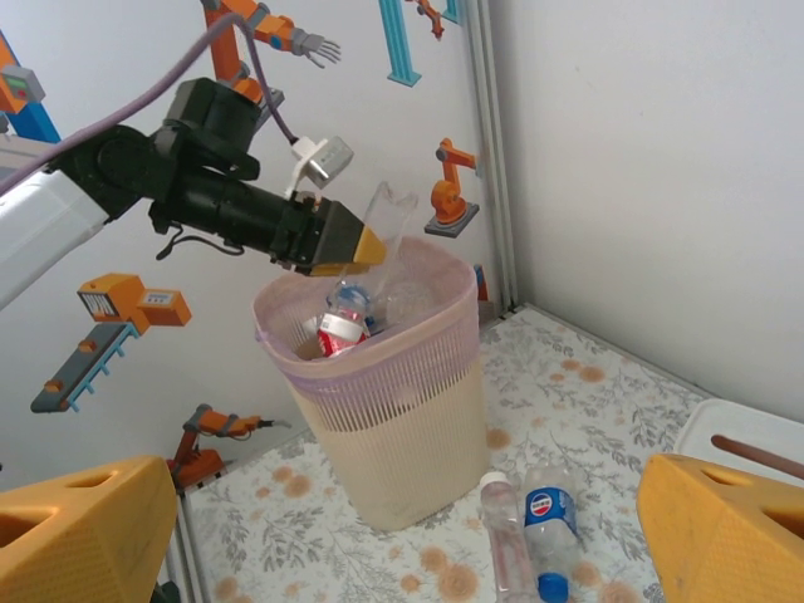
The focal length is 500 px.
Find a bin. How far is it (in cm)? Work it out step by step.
Pixel: (392, 407)
Endpoints: (309, 422), (478, 326)
Size in the image = √((478 - 309)² + (422 - 326)²) = 194 px
Real size ≈ 21.7 cm
Distance = focal length × real size / size in the image = 500 × 21.7 / 194 = 55.9 cm
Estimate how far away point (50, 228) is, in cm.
35.3
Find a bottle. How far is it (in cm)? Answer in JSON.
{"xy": [515, 581], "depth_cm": 51.0}
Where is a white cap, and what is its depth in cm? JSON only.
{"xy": [495, 476], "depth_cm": 61.9}
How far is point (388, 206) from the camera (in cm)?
50.8
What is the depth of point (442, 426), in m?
0.577
